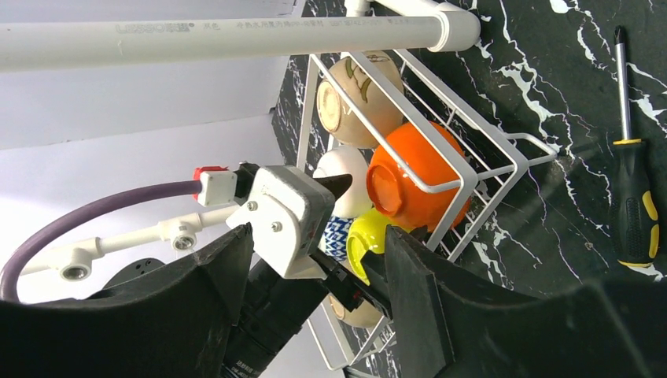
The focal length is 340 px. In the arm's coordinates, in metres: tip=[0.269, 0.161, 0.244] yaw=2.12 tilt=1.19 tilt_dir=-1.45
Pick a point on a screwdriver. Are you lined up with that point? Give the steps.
Screwdriver: pixel (633, 213)
Where the gripper would land if it went straight down: (620, 154)
Gap right in the picture ≈ 0.027 m
Gap up in the picture ≈ -0.028 m
Picture right, in the arm's axes = (cos(yaw), sin(yaw)) = (cos(2.12), sin(2.12)) = (-0.522, 0.853)
Picture up, in the arm's axes = (-sin(yaw), cos(yaw)) = (-0.853, -0.522)
Move = gap right · picture right + gap up · picture up = 0.027 · (-0.522, 0.853) + (-0.028) · (-0.853, -0.522) = (0.010, 0.038) m
Goal = tip + move = (0.269, 0.161) + (0.010, 0.038) = (0.279, 0.199) m
Distance to move = √(0.010² + 0.038²) = 0.039 m
Lined up (within 0.02 m)? 0.039 ≥ 0.02, so no
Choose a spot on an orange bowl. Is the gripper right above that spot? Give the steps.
Orange bowl: pixel (413, 208)
Where the gripper would land if it went straight down: (620, 154)
Gap right in the picture ≈ -0.093 m
Gap up in the picture ≈ -0.068 m
Picture right, in the arm's axes = (cos(yaw), sin(yaw)) = (cos(2.12), sin(2.12)) = (-0.522, 0.853)
Picture up, in the arm's axes = (-sin(yaw), cos(yaw)) = (-0.853, -0.522)
Move = gap right · picture right + gap up · picture up = -0.093 · (-0.522, 0.853) + (-0.068) · (-0.853, -0.522) = (0.107, -0.044) m
Goal = tip + move = (0.269, 0.161) + (0.107, -0.044) = (0.376, 0.117) m
Distance to move = √(0.107² + (-0.044)²) = 0.116 m
Lined up (within 0.02 m)? 0.116 ≥ 0.02, so no
